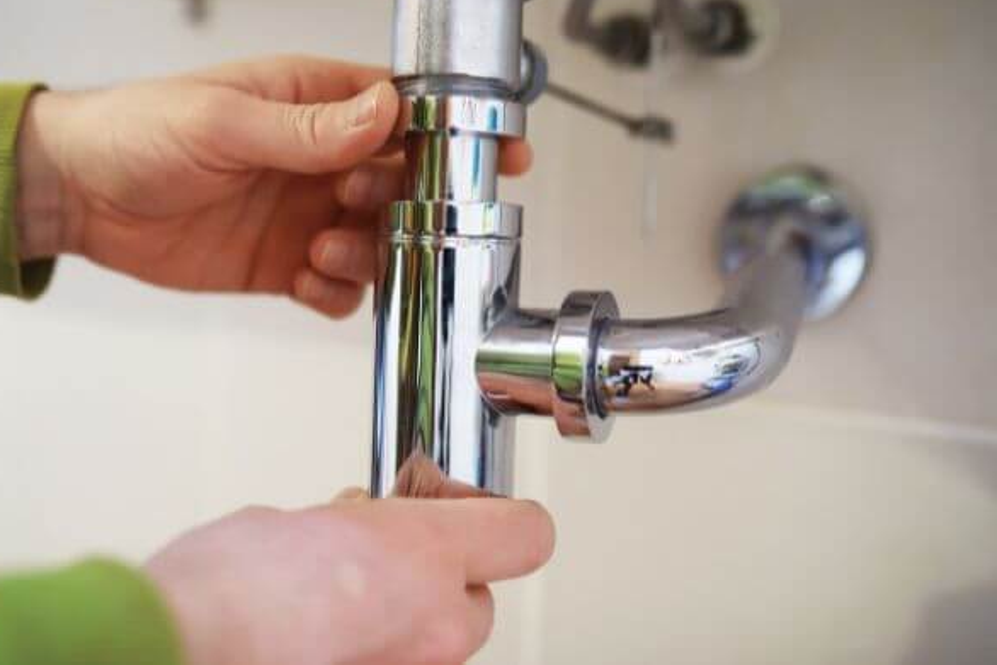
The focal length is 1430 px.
depth of the curved chrome pipe at <686, 352> (centimetres) = 52
gripper opening for the curved chrome pipe at <686, 352> (centimetres) = 3
